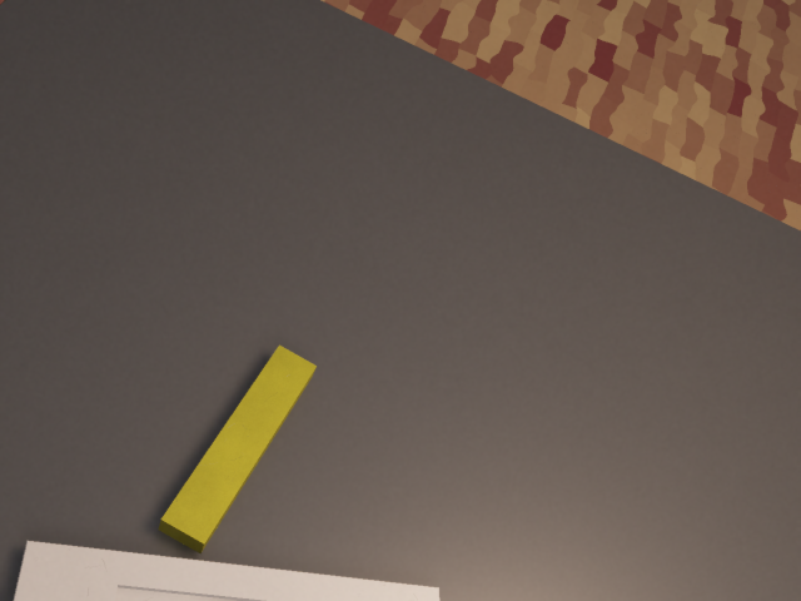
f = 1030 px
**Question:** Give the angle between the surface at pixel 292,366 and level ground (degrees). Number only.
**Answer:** 0

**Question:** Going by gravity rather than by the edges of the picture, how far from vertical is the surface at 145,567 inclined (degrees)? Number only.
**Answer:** 90

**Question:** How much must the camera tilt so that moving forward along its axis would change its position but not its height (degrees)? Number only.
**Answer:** 50

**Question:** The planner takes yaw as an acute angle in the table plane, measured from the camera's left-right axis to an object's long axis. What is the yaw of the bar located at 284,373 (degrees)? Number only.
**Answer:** 66

